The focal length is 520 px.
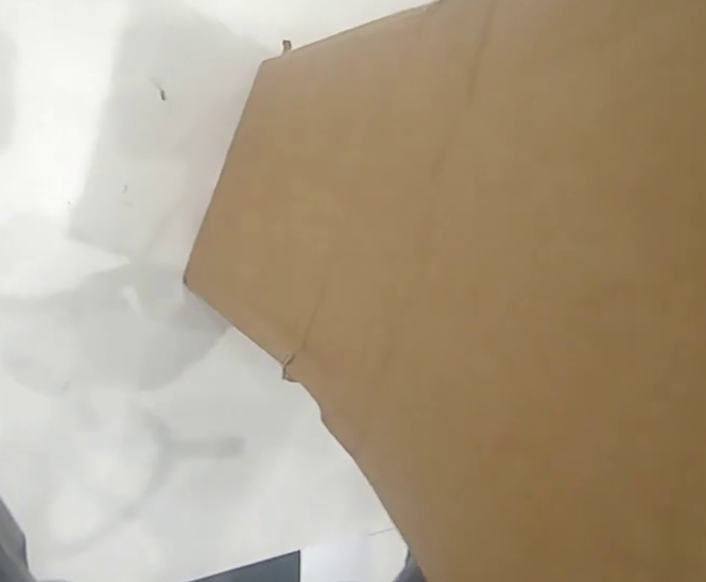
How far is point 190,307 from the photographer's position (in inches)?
6.82

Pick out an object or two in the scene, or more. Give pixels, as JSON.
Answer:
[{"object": "carton", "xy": [589, 270]}]

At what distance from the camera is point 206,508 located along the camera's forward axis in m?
0.200

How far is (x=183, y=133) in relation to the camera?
15.7 cm

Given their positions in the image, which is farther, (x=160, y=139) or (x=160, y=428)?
(x=160, y=428)

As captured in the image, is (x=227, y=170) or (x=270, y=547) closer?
(x=227, y=170)

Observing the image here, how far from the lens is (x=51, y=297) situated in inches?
5.70

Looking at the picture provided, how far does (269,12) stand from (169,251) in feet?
0.274

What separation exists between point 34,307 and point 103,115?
0.210 feet

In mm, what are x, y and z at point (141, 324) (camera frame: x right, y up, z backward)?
(-70, -11, -164)

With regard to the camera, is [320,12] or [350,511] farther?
[350,511]

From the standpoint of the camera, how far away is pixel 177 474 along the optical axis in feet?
0.616

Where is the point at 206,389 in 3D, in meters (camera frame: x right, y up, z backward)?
(-0.053, -0.037, -0.186)

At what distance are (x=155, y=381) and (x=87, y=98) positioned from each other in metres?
0.097

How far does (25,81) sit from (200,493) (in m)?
0.162

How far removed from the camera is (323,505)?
0.235m

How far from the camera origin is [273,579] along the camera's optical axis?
0.757ft

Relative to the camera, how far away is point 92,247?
0.149 m
